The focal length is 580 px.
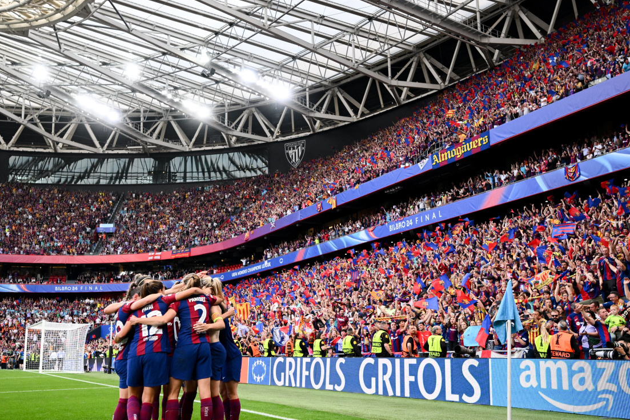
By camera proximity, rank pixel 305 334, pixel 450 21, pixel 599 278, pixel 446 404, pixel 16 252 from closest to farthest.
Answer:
pixel 446 404, pixel 599 278, pixel 305 334, pixel 450 21, pixel 16 252

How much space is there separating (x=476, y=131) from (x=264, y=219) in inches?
758

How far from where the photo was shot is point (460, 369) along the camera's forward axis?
12.4 meters

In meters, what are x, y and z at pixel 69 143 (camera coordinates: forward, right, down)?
(43.90, -18.93, -5.11)

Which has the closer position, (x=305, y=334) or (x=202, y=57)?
(x=305, y=334)

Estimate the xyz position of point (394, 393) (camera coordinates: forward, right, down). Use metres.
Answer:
(14.21, 1.95, 4.50)

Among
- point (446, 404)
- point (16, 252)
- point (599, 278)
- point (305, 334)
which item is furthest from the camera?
point (16, 252)

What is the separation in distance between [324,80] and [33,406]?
28160 mm

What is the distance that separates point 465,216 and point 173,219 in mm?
29586

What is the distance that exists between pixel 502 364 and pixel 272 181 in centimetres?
3684

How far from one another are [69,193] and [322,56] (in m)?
31.7

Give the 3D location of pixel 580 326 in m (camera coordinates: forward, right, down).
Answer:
(12.84, 5.79, 2.55)

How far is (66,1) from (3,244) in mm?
29858

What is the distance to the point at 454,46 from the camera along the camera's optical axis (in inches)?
1332

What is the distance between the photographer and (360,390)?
15.5 metres

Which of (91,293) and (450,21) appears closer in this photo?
(450,21)

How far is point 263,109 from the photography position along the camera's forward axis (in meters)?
45.3

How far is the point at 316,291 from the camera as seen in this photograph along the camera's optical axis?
29.4 meters

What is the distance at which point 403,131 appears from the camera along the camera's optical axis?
35.6 m

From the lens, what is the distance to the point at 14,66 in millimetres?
34641

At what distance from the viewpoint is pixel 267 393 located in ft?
50.9

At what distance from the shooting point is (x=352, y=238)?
1345 inches

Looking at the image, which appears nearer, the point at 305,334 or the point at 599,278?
the point at 599,278
